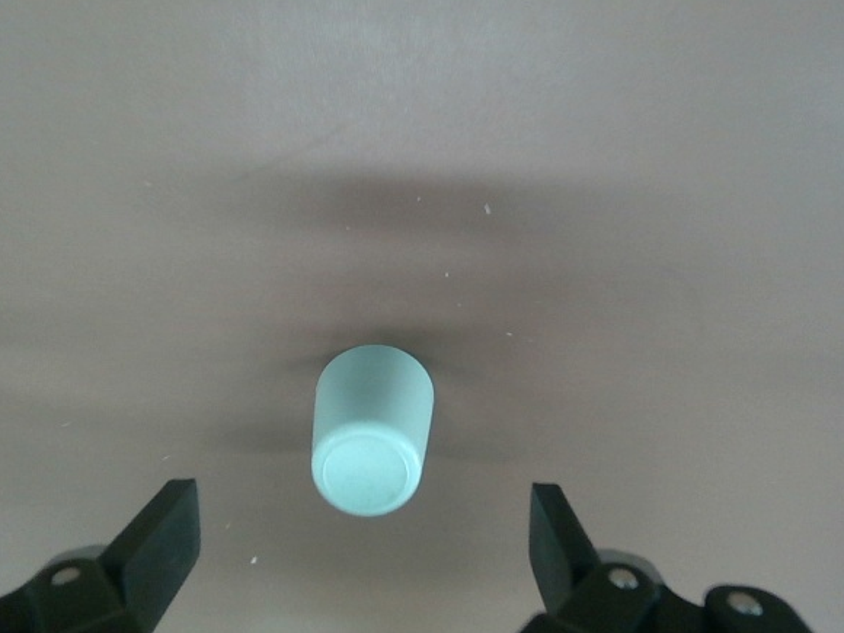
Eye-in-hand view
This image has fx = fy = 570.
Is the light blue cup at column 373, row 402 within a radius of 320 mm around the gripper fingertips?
yes
